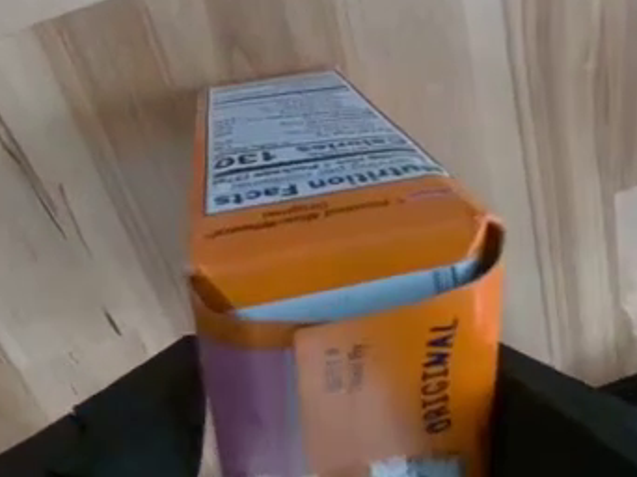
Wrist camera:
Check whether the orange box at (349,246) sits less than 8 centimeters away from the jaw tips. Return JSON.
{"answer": true}

